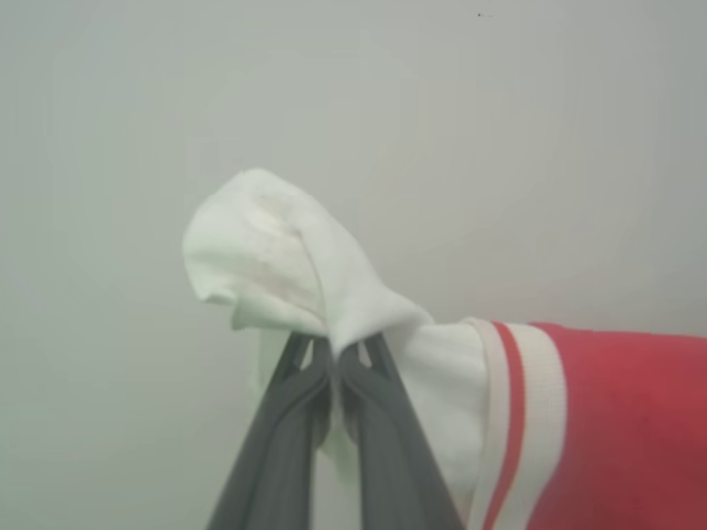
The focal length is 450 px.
please estimate depth for pixel x=672, y=46
Answer:
Maybe 0.327 m.
Range to pixel x=575, y=154?
Answer:
0.349 m, roughly.
How far into the scene is pixel x=398, y=18, counting from the camera?
Answer:
I'd estimate 0.311 m.
